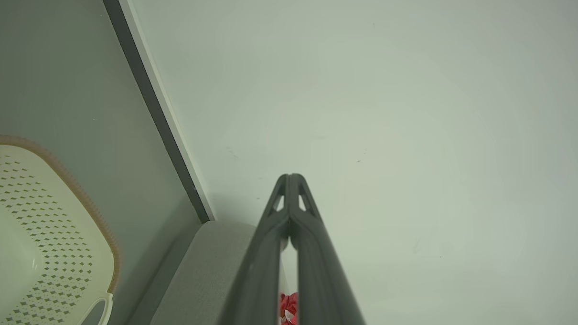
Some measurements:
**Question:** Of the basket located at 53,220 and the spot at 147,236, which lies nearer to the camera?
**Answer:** the basket located at 53,220

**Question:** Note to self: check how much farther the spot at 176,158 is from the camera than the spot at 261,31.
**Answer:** 16.8 cm

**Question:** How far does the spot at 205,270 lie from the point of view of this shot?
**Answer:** 59.8 cm

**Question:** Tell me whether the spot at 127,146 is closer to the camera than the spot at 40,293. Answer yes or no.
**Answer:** no

